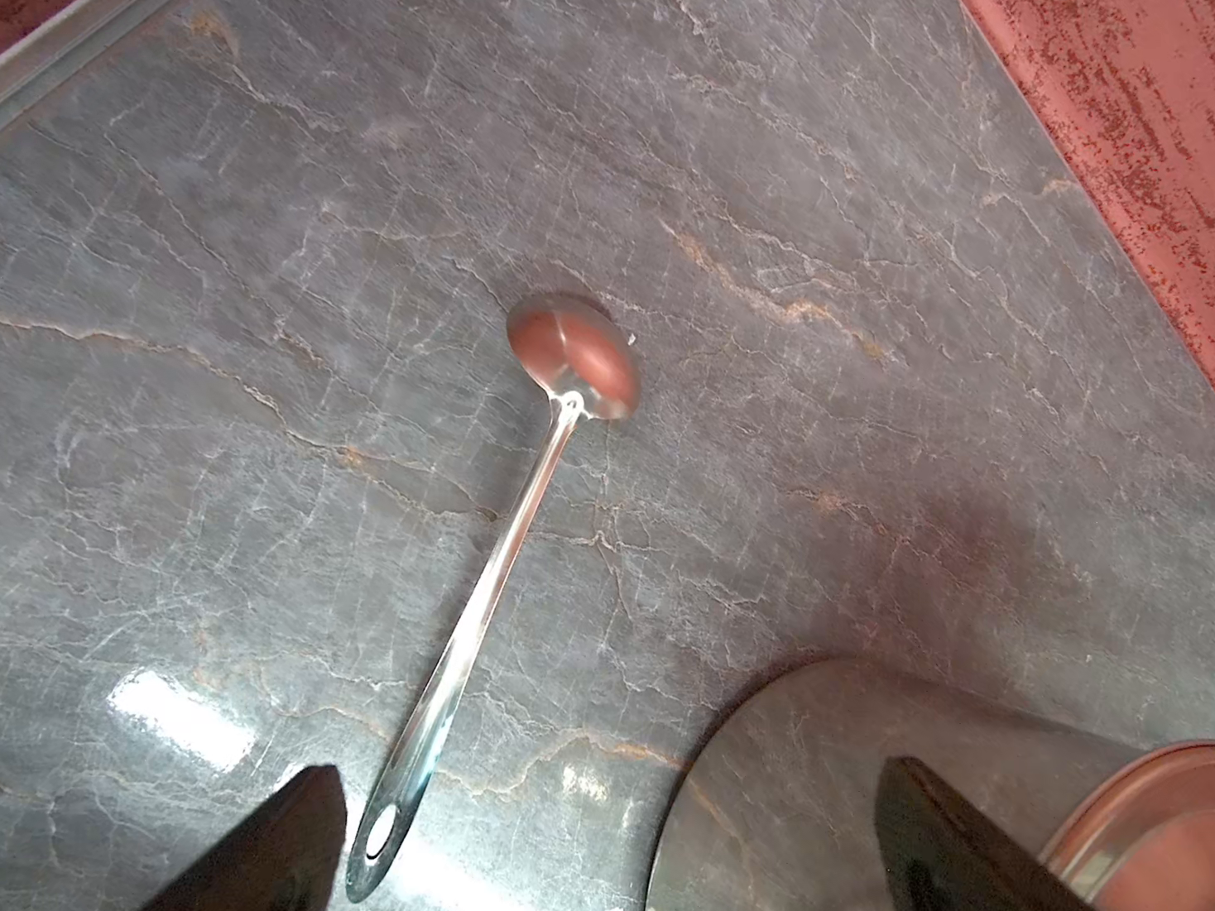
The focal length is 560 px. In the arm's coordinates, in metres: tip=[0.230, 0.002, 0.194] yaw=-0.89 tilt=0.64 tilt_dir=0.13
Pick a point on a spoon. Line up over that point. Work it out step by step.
Spoon: at (491, 563)
Where the gripper would land: (472, 611)
Gap right in the image ≈ 0.009 m
Gap up in the image ≈ 0.020 m
Image right, in the arm's axes = (cos(yaw), sin(yaw)) = (cos(-0.89), sin(-0.89)) = (0.629, -0.777)
Image up, in the arm's axes = (-sin(yaw), cos(yaw)) = (0.777, 0.629)
Move = gap right * image right + gap up * image up = 0.009 * (0.629, -0.777) + 0.020 * (0.777, 0.629) = (0.021, 0.006) m
New position = tip + move = (0.230, 0.002) + (0.021, 0.006) = (0.251, 0.008) m
Length of the move = sqrt(0.021^2 + 0.006^2) = 0.022 m
Already lined up (within 0.02 m)? 0.022 >= 0.02, so no
